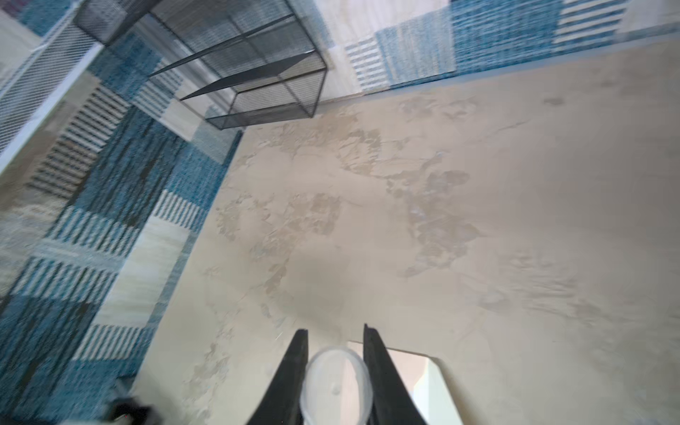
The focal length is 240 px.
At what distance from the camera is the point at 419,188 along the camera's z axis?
391 millimetres

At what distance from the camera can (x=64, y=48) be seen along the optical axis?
44.3cm

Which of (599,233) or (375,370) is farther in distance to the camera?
(599,233)

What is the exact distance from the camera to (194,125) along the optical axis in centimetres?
69.1

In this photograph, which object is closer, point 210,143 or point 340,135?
point 340,135

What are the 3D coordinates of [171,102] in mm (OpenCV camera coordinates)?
(-441, -268, 641)

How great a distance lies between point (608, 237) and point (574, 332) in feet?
0.344

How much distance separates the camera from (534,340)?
258 mm

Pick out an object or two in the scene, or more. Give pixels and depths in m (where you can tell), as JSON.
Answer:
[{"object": "small translucent round cap", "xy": [334, 382], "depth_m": 0.073}, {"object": "black mesh shelf", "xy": [258, 74]}, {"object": "peach-pink envelope", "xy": [404, 362], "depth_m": 0.307}]

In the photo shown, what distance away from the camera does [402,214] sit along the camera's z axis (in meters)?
0.388

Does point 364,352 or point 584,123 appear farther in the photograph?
point 584,123

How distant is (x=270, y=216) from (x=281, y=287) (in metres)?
0.158

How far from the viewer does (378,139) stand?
474mm

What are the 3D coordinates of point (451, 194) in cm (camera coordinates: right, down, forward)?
(17.4, -2.2, 36.3)

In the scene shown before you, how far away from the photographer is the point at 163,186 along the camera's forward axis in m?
0.636

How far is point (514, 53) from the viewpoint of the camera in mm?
405

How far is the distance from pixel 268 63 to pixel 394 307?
0.555m

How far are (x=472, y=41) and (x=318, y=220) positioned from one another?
0.399m
